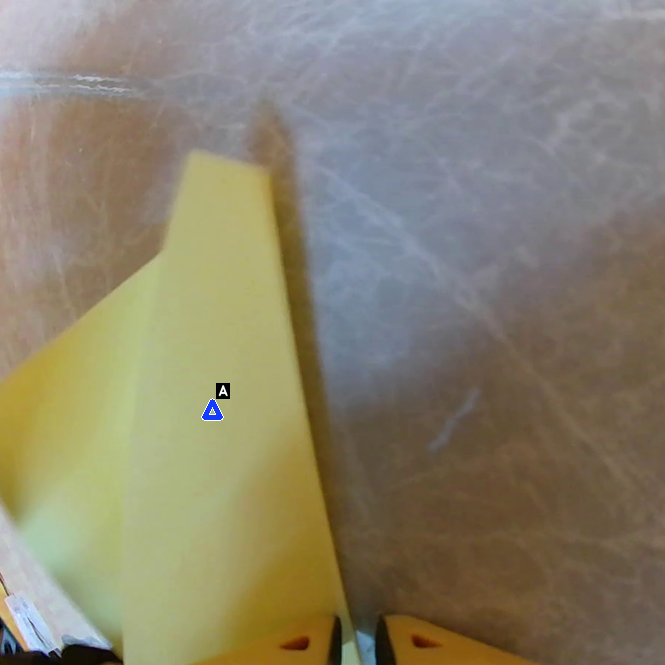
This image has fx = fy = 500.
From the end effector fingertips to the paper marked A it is 50 mm.
